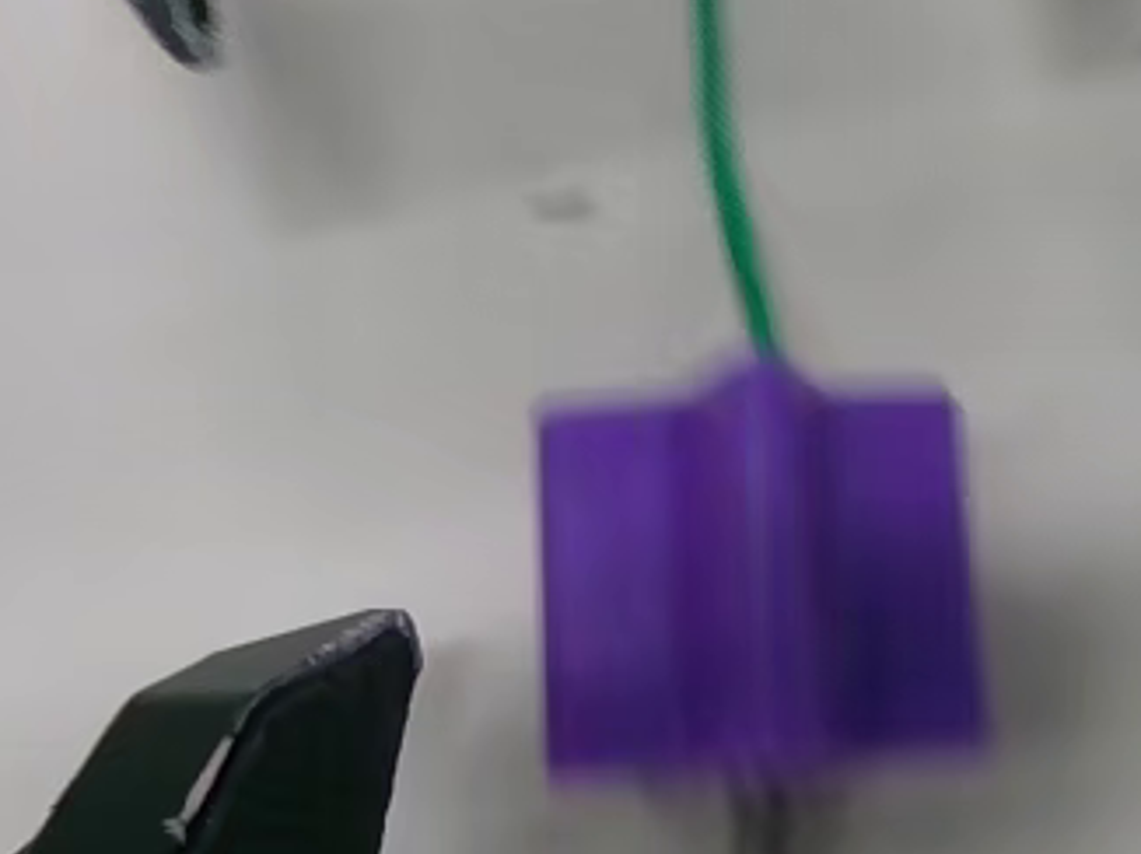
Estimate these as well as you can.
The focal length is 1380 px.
Q: Is the width of the purple block at (757, 551) shorter than 13 mm?
Options: Yes | No
A: No
Q: For the purple block at (757, 551) to end up horizontally centred in the image, which way sideways does it need to move?
Options: right | left
A: left
